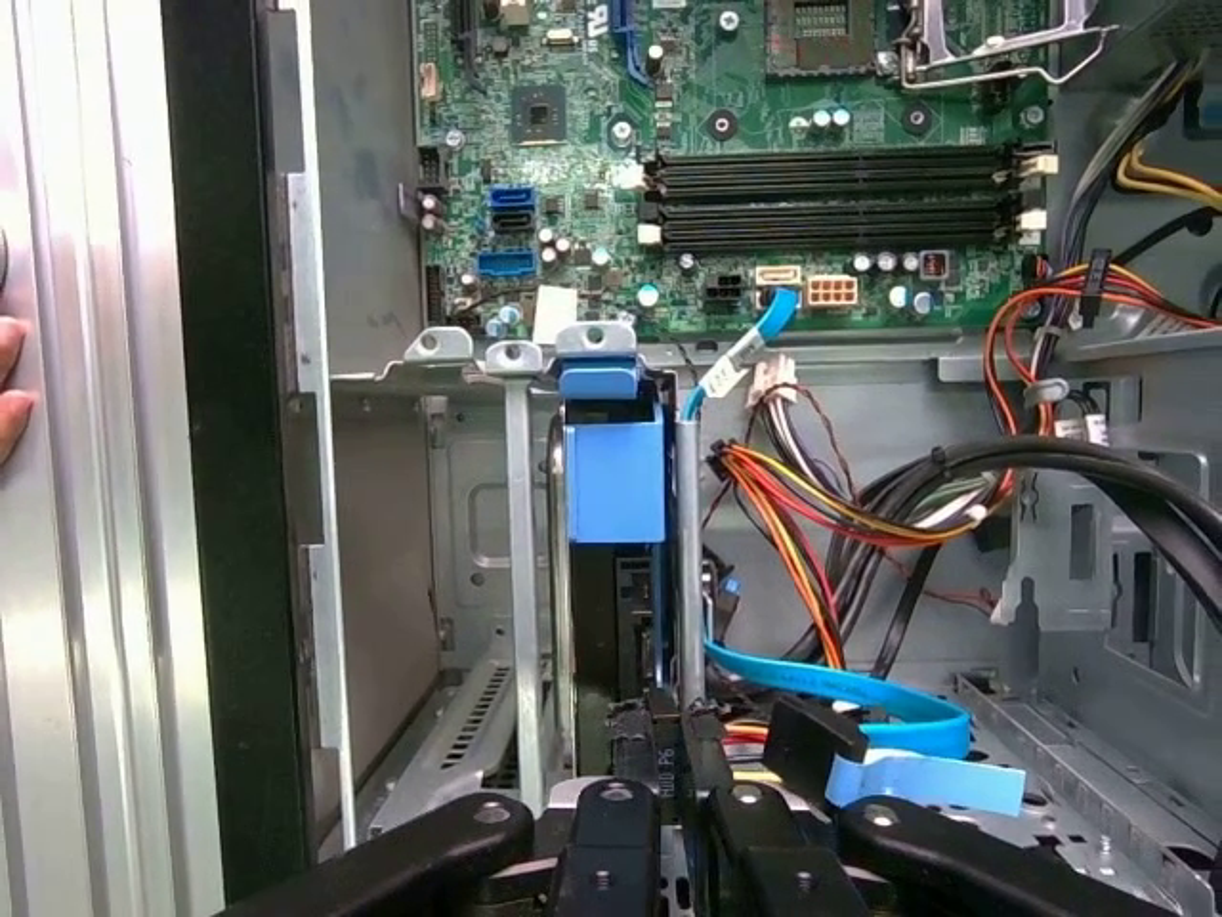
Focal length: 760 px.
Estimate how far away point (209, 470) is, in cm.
15.2
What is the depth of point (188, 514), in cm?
33.3
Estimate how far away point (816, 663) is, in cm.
27.0
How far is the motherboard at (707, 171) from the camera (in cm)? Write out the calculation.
Real size ≈ 23.4 cm
Edges: (421, 171), (1049, 171)
Apparent size = 1049 − 421 = 628 px
Depth = focal length × real size ÷ apparent size = 760 × 23.4 ÷ 628 = 28.3 cm
